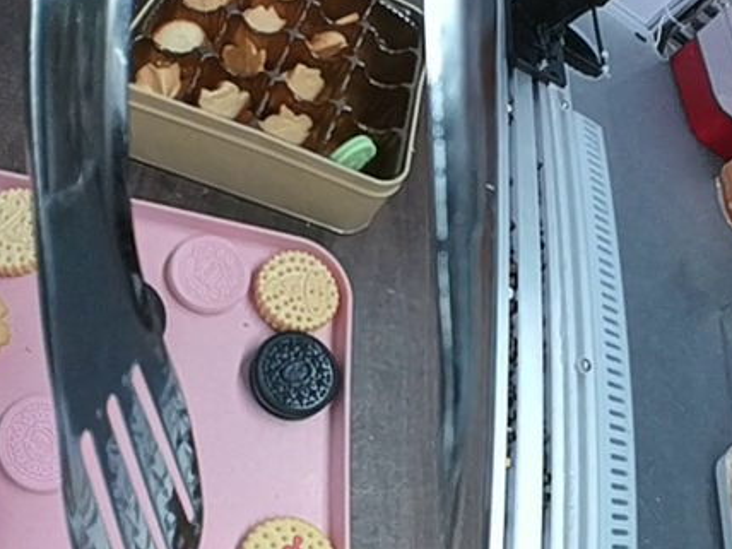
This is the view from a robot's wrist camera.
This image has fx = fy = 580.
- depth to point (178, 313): 0.292 metres.
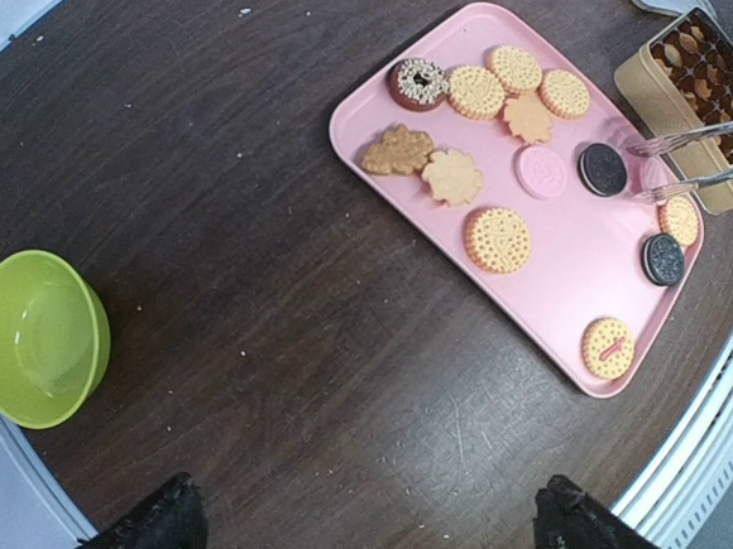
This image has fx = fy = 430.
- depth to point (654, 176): 0.320 metres.
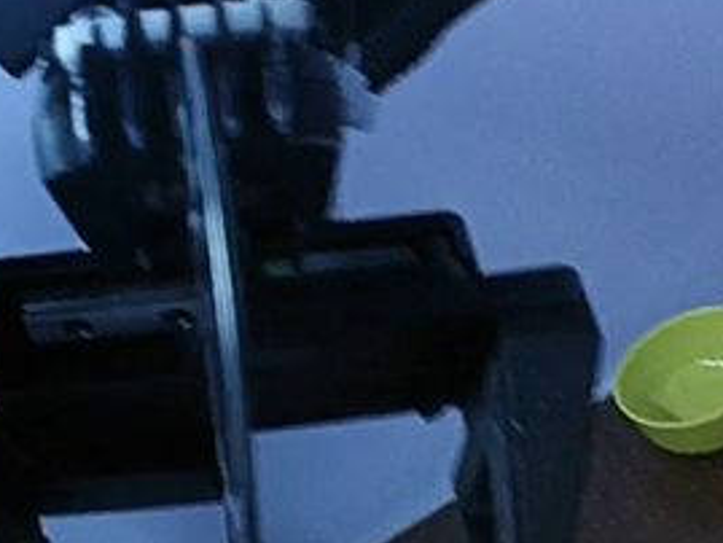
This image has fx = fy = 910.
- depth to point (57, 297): 0.170 metres.
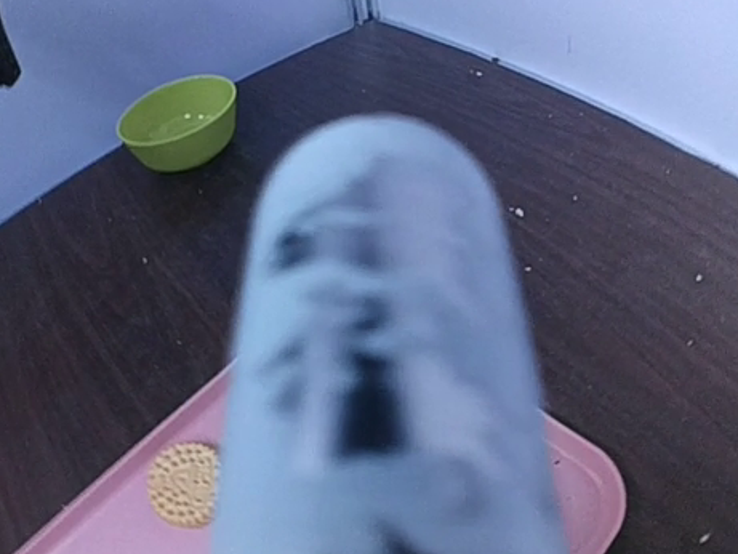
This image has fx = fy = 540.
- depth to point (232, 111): 0.441 metres.
